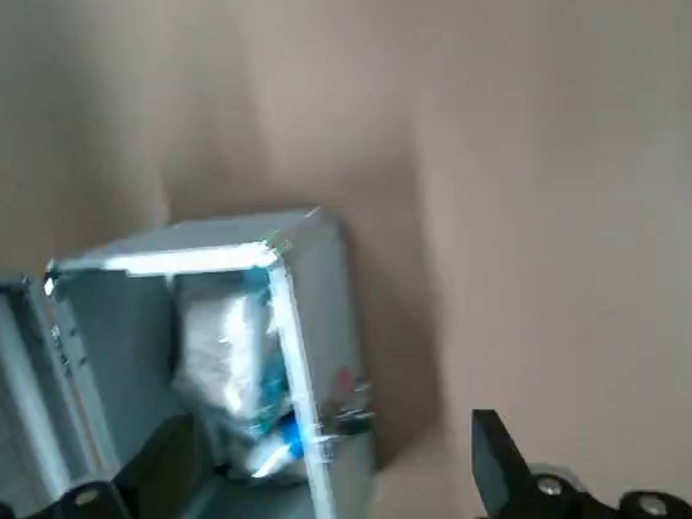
[request] Farther one, point (x=396, y=498) or point (x=275, y=55)?
[reply] Point (x=396, y=498)
[request] farther from camera: point (x=388, y=263) or point (x=571, y=159)?
[reply] Point (x=388, y=263)
[request] For point (x=70, y=458) and point (x=79, y=76), whose distance to the camera is larger?
[reply] Point (x=79, y=76)
[request] From the camera, how far is point (x=496, y=365)?
[reply] 36.7 centimeters
[request] What's the straight distance from point (x=70, y=458) over to point (x=275, y=55)?
[reply] 31.2 centimeters
